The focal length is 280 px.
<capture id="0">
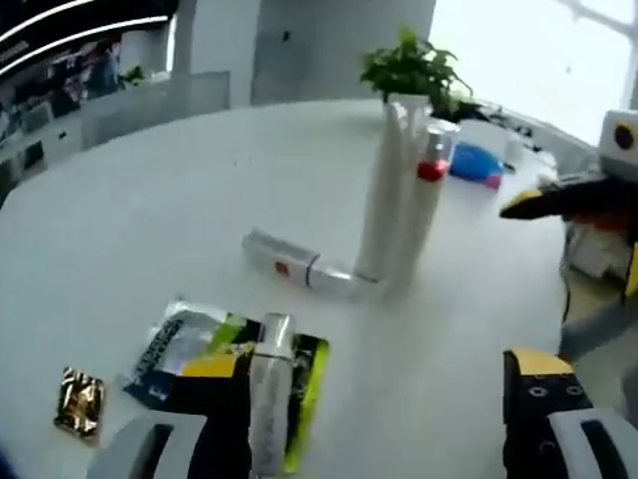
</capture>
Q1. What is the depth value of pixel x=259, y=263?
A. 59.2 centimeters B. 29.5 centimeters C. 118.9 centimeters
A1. B

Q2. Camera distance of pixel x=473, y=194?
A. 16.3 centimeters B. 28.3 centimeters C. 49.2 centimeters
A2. C

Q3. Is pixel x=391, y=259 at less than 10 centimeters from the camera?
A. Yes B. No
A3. B

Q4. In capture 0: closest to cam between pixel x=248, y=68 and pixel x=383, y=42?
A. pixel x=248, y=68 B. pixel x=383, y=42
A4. B

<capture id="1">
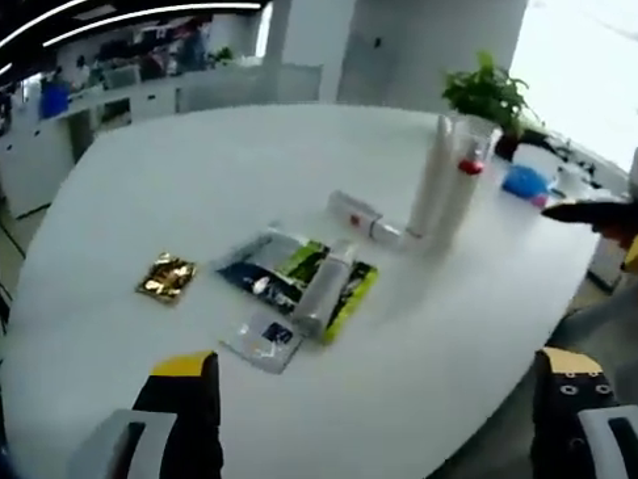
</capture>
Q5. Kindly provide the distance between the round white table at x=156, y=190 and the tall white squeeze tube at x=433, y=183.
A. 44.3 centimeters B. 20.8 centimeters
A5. A

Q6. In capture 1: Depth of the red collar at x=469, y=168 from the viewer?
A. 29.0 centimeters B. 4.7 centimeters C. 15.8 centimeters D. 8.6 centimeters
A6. A

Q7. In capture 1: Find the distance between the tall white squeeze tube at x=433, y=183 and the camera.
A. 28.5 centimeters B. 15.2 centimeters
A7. A

